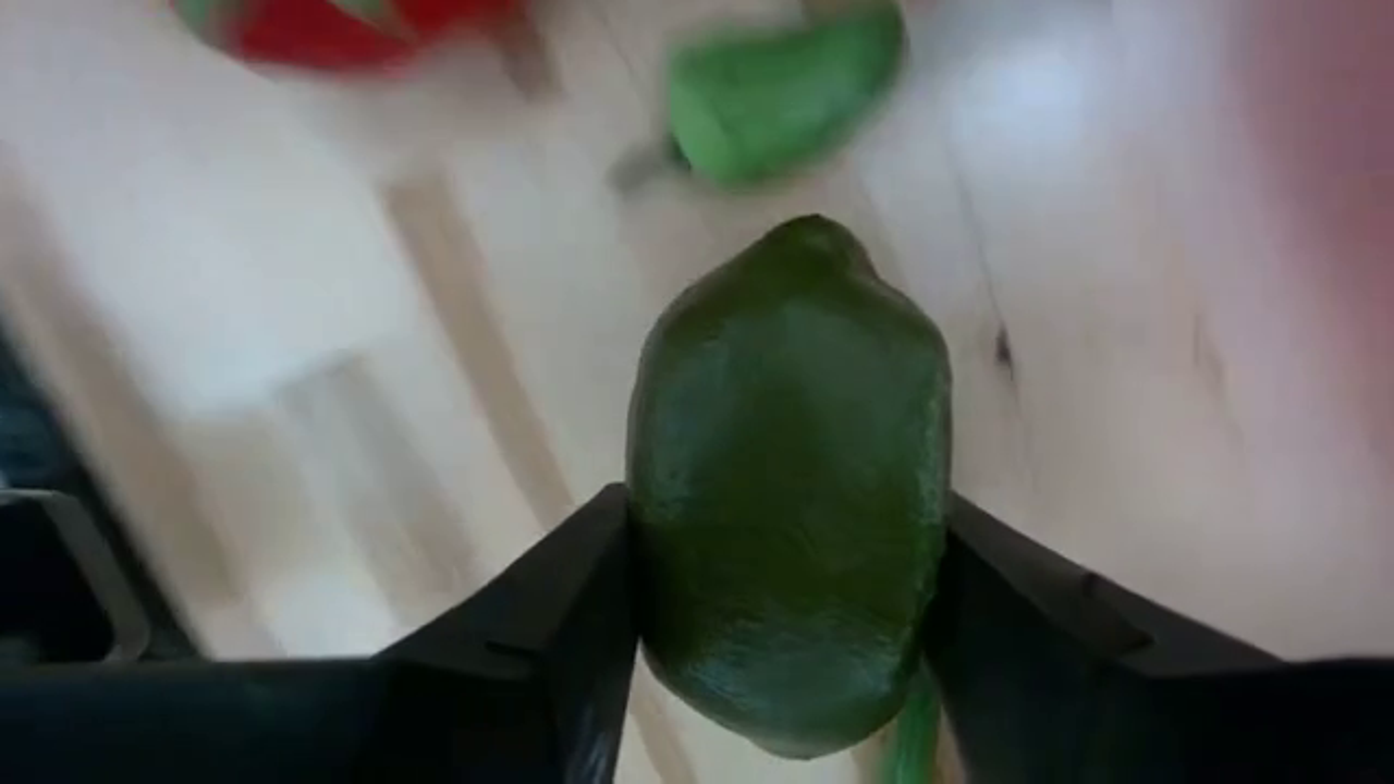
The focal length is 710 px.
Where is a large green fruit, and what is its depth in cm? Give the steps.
Pixel: (791, 388)
Edge pixels: (630, 487), (948, 487)
Apparent span = 948 − 630 = 318 px
Physical span ≈ 4.0 cm
Distance = focal length × physical span ÷ apparent span = 710 × 4.0 ÷ 318 = 8.9 cm
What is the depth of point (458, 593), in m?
0.159
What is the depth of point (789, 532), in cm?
8.5
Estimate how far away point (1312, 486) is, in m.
0.125
